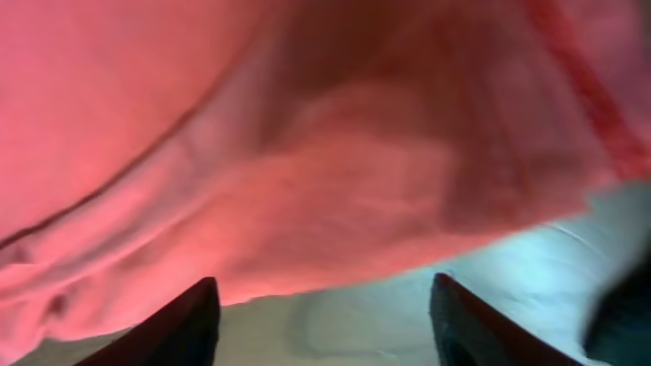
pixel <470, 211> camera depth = 120 millimetres
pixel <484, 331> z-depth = 65 millimetres
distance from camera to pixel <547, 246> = 117 millimetres
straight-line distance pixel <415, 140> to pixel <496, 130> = 26 millimetres
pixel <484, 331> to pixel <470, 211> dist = 62 millimetres
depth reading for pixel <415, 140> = 116 millimetres
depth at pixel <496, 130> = 106 millimetres
